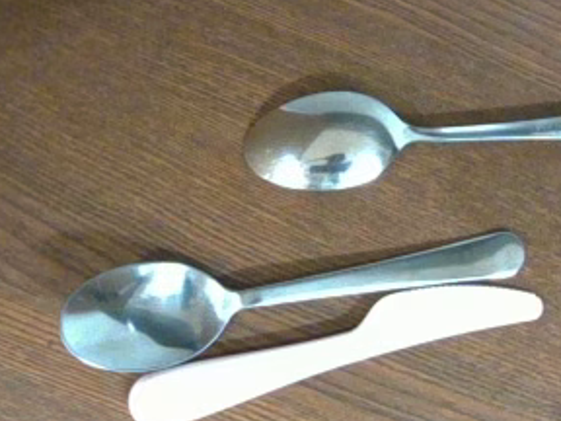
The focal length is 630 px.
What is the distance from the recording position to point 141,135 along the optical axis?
0.891 feet

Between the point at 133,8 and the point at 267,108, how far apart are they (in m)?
0.073

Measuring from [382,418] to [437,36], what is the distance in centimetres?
17.0

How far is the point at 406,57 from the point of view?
0.288 meters

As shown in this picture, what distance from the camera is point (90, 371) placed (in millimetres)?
250

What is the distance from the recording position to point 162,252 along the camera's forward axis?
26.2 centimetres

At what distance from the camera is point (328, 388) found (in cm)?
25.6

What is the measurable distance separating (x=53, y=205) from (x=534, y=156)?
20.9 centimetres

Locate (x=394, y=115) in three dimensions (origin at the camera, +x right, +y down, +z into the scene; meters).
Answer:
(0.049, -0.040, 0.274)

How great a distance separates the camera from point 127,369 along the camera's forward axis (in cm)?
23.5

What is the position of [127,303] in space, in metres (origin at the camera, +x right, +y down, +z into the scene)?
(-0.057, 0.035, 0.236)

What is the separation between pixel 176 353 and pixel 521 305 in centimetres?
14.6

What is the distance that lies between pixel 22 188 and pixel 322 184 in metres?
0.124

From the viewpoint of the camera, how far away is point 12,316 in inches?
9.94

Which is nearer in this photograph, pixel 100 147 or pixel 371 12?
pixel 100 147

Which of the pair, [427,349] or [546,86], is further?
[546,86]

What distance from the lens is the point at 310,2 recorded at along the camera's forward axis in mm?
290

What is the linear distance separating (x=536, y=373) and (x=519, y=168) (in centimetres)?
9.0

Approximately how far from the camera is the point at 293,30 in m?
0.286

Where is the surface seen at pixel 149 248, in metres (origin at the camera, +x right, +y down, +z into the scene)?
(-0.054, 0.016, 0.262)

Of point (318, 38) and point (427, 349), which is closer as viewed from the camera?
point (427, 349)
